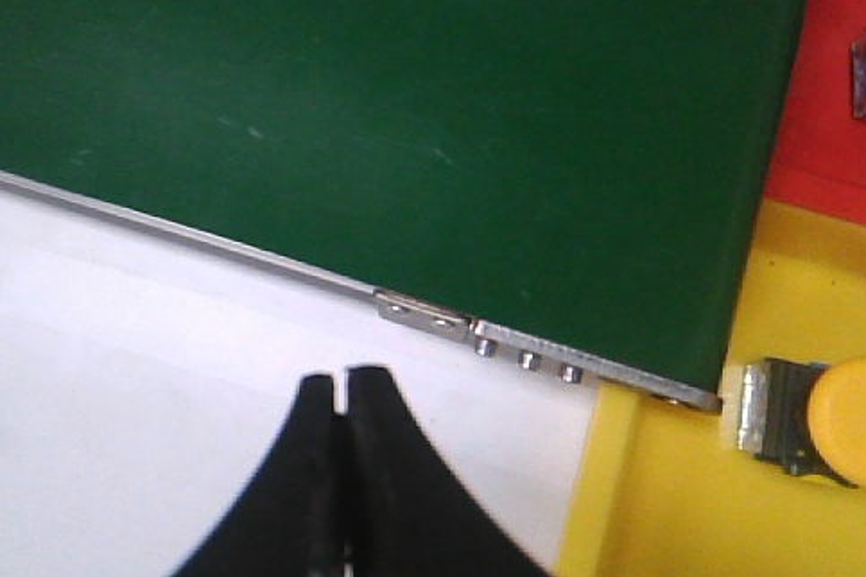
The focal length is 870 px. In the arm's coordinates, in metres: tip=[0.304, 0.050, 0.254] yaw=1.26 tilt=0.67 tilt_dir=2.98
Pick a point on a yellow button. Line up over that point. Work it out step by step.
Yellow button: pixel (865, 400)
Where the gripper would land: (416, 458)
Offset right in the picture ≈ 0.131 m
Offset up in the picture ≈ 0.012 m
Picture right, in the arm's axes = (cos(yaw), sin(yaw)) = (cos(1.26), sin(1.26)) = (0.306, 0.952)
Picture up, in the arm's axes = (-sin(yaw), cos(yaw)) = (-0.952, 0.306)
Move = offset right × picture right + offset up × picture up = 0.131 × (0.306, 0.952) + 0.012 × (-0.952, 0.306) = (0.029, 0.128) m
Goal = tip + move = (0.304, 0.050) + (0.029, 0.128) = (0.333, 0.178) m
Length of the move = √(0.029² + 0.128²) = 0.131 m
Lined up to begin with (within 0.02 m)? 0.131 ≥ 0.02, so no
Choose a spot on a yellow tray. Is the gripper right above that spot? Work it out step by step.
Yellow tray: pixel (705, 547)
Where the gripper would land: (416, 458)
Offset right in the picture ≈ 0.100 m
Offset up in the picture ≈ -0.033 m
Picture right, in the arm's axes = (cos(yaw), sin(yaw)) = (cos(1.26), sin(1.26)) = (0.306, 0.952)
Picture up, in the arm's axes = (-sin(yaw), cos(yaw)) = (-0.952, 0.306)
Move = offset right × picture right + offset up × picture up = 0.100 × (0.306, 0.952) + (-0.033) × (-0.952, 0.306) = (0.062, 0.085) m
Goal = tip + move = (0.304, 0.050) + (0.062, 0.085) = (0.366, 0.135) m
Length of the move = √(0.062² + 0.085²) = 0.105 m
Lined up (within 0.02 m)? 0.105 ≥ 0.02, so no
